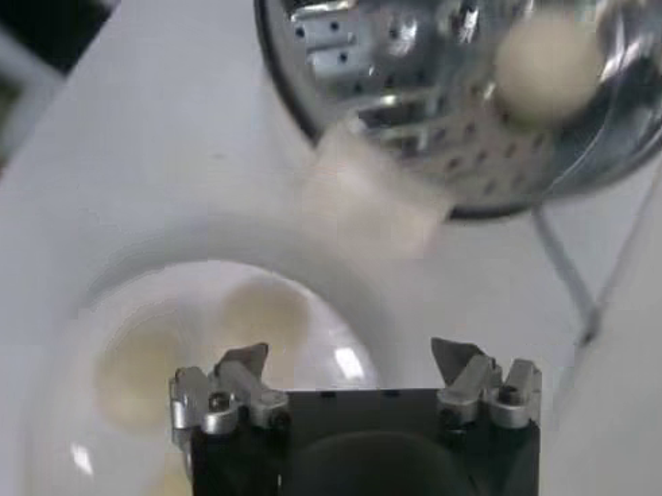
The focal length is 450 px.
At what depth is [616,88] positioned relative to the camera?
0.319 m

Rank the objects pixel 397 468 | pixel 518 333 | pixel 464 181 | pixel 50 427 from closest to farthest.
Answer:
pixel 397 468 < pixel 464 181 < pixel 50 427 < pixel 518 333

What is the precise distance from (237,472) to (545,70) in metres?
0.299

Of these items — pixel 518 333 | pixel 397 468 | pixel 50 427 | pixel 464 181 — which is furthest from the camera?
pixel 518 333

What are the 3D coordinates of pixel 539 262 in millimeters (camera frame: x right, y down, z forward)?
(232, 16, 486)

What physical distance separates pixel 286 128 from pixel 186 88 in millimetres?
103

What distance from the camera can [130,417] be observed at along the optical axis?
0.399 meters

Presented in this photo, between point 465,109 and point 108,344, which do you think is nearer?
point 465,109

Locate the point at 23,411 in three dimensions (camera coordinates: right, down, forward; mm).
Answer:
(-270, 144, 390)

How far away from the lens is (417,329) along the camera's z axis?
1.501 ft

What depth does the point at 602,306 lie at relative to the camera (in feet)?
1.603

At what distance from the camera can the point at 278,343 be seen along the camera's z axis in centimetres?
42.5

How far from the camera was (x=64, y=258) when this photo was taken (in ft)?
1.336

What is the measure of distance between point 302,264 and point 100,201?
0.648 ft

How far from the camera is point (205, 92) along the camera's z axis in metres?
0.440

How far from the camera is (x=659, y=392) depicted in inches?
18.90

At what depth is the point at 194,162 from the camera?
433 mm

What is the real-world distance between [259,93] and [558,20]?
27.3 cm

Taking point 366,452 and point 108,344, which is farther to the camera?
point 108,344

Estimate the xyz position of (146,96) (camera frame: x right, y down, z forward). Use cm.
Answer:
(-17.7, -14.5, 43.0)

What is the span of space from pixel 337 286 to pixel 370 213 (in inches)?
7.86

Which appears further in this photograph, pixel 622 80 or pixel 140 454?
pixel 140 454

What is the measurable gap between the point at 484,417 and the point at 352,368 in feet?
0.939
